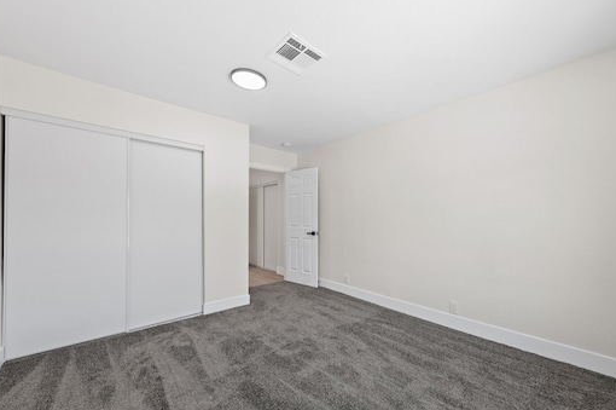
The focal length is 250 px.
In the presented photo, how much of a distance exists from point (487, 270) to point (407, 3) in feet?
7.92

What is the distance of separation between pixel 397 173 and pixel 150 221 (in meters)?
3.07

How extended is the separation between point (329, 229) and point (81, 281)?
3.09 m

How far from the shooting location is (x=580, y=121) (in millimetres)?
1879

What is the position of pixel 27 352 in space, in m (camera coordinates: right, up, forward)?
(-2.38, -1.29, 2.30)

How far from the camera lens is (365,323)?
2.72 metres

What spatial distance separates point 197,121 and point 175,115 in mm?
233

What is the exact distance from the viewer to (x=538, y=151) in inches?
82.1

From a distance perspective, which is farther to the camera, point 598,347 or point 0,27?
point 0,27

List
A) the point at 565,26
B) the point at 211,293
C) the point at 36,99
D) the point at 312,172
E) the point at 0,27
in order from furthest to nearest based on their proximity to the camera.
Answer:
the point at 312,172
the point at 211,293
the point at 36,99
the point at 0,27
the point at 565,26

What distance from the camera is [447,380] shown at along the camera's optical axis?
166 centimetres

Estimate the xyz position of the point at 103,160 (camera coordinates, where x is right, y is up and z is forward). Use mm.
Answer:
(-2011, 417, 2758)

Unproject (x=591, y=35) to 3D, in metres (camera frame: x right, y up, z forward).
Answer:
(2.07, 1.22, 1.68)

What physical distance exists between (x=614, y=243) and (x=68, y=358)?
179 inches

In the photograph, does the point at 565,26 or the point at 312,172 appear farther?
the point at 312,172

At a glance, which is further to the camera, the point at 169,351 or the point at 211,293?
the point at 211,293

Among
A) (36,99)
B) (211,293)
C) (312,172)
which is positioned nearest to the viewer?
(36,99)

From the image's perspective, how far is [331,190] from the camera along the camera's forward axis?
4.29 metres

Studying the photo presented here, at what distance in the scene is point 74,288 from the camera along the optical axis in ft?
8.28

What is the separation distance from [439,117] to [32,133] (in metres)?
4.00

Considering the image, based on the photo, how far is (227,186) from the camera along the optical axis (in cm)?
350

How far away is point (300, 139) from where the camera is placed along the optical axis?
4192 mm

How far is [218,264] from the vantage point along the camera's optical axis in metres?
3.35
